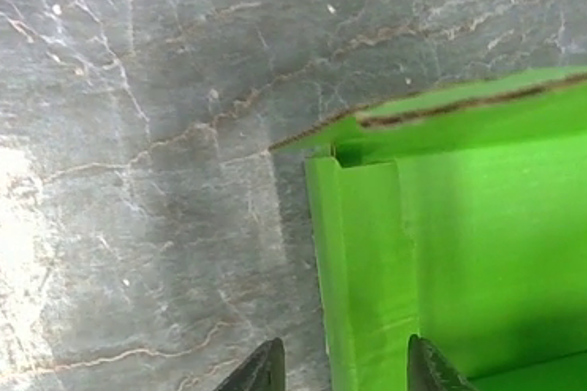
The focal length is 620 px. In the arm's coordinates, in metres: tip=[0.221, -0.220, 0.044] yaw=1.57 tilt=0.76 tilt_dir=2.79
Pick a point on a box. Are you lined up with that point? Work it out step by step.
Box: at (534, 250)
Spot straight below the gripper: (320, 337)
Gap right in the picture ≈ 0.074 m
Gap up in the picture ≈ 0.019 m
Picture right, in the arm's axes = (cos(yaw), sin(yaw)) = (cos(1.57), sin(1.57)) = (0.001, 1.000)
Picture up, in the arm's axes = (-sin(yaw), cos(yaw)) = (-1.000, 0.001)
Move = gap right · picture right + gap up · picture up = 0.074 · (0.001, 1.000) + 0.019 · (-1.000, 0.001) = (-0.019, 0.074) m
Target = tip + move = (0.221, -0.220) + (-0.019, 0.074) = (0.202, -0.146) m
Distance to move = √((-0.019)² + 0.074²) = 0.076 m
Lined up (within 0.02 m)? 0.076 ≥ 0.02, so no
